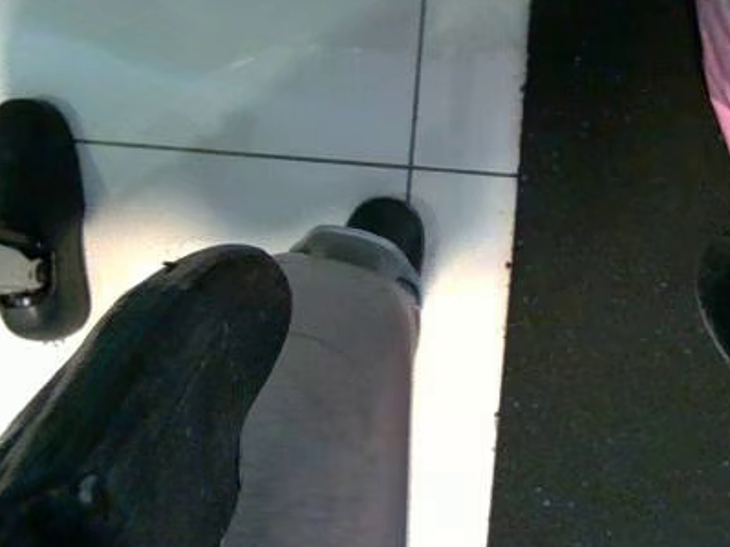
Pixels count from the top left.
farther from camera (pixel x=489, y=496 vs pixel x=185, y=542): Pixel x=489, y=496
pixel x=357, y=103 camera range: 592 mm
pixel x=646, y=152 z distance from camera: 544 mm
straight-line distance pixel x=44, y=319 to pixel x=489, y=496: 379 mm
